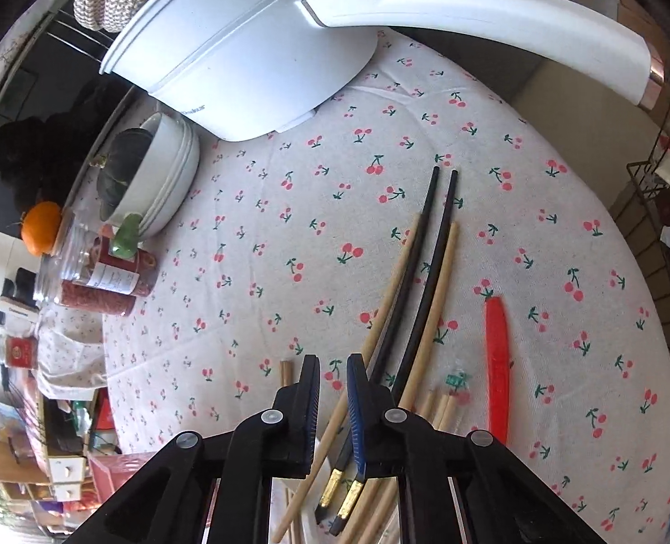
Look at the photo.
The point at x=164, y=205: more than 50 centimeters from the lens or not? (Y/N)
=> N
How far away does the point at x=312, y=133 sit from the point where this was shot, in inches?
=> Its depth is about 8.7 inches.
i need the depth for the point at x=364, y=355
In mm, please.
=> It's about 150 millimeters away.
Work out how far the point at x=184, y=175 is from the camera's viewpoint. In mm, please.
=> 262 millimeters from the camera.
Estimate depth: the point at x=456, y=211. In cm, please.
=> The point at x=456, y=211 sits about 15.2 centimeters away.
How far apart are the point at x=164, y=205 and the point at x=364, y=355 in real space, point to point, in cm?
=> Around 25.5 centimeters, point to point.
